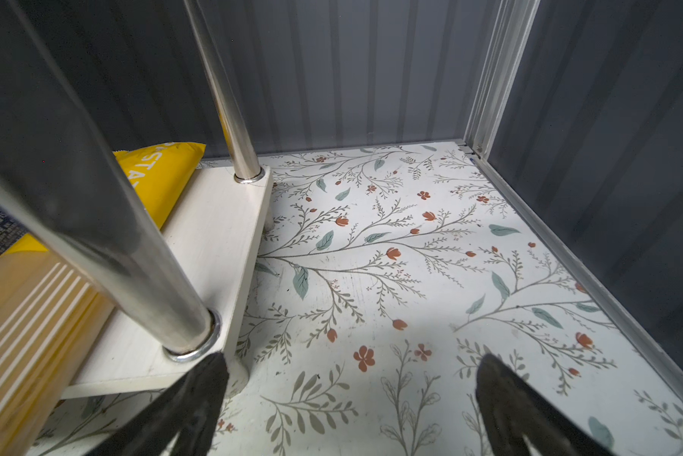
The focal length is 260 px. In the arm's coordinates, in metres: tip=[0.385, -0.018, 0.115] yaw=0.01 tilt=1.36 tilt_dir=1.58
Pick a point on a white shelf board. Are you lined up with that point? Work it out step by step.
White shelf board: at (213, 227)
Going straight down, the gripper lands at: (355, 448)
Error right in the picture: about -0.115 m
Error up in the picture: about 0.117 m
Picture right, in the arm's axes = (cos(yaw), sin(yaw)) = (cos(0.01), sin(0.01)) = (1.000, 0.010)
Picture up, in the arm's axes = (-sin(yaw), cos(yaw)) = (-0.010, 1.000)
Move = error right * picture right + error up * picture up = -0.115 * (1.000, 0.010) + 0.117 * (-0.010, 1.000) = (-0.116, 0.116) m
Goal = tip + move = (0.385, -0.018) + (-0.116, 0.116) = (0.269, 0.098) m
Distance to move = sqrt((-0.116)^2 + 0.116^2) = 0.164 m
Lined up (within 0.02 m)? 0.164 >= 0.02, so no
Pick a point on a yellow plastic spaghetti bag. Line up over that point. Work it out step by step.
Yellow plastic spaghetti bag: at (158, 168)
Going straight down, the gripper lands at: (355, 448)
Error right in the picture: about -0.171 m
Error up in the picture: about 0.158 m
Picture right, in the arm's axes = (cos(yaw), sin(yaw)) = (cos(0.01), sin(0.01)) = (1.000, 0.010)
Picture up, in the arm's axes = (-sin(yaw), cos(yaw)) = (-0.010, 1.000)
Move = error right * picture right + error up * picture up = -0.171 * (1.000, 0.010) + 0.158 * (-0.010, 1.000) = (-0.173, 0.156) m
Goal = tip + move = (0.385, -0.018) + (-0.173, 0.156) = (0.212, 0.138) m
Distance to move = sqrt((-0.173)^2 + 0.156^2) = 0.233 m
Lined up already (within 0.02 m)? 0.233 >= 0.02, so no
